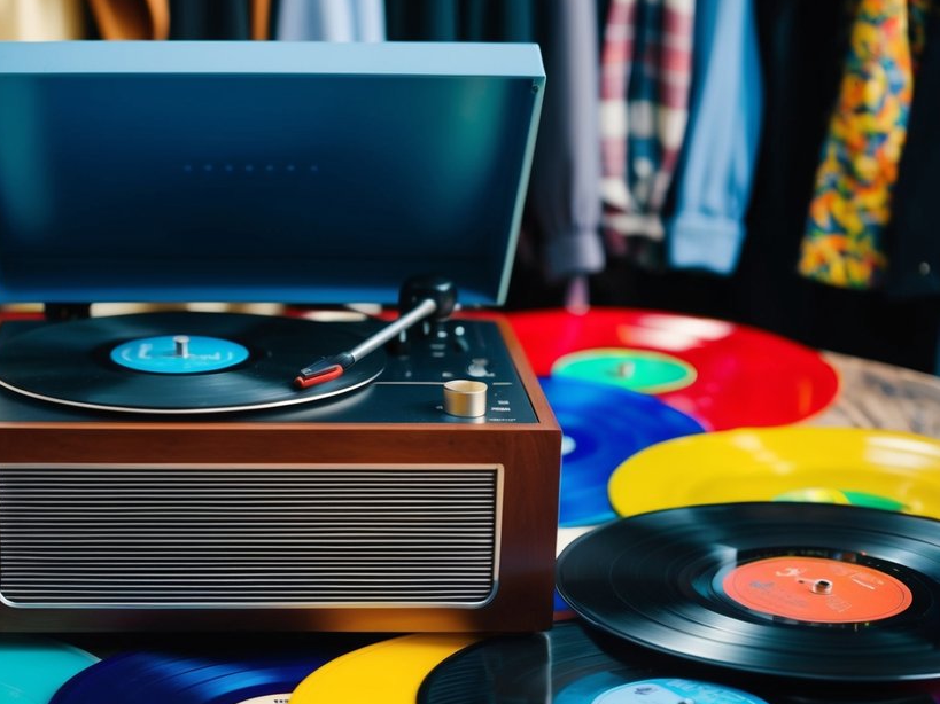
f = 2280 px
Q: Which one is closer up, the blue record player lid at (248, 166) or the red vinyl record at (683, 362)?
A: blue record player lid
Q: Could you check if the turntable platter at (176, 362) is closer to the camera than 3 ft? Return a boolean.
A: false
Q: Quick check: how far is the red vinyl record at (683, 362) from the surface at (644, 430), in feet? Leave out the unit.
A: 0.8
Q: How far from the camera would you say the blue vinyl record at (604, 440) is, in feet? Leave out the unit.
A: 5.9
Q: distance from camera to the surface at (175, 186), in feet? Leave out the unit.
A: 5.5
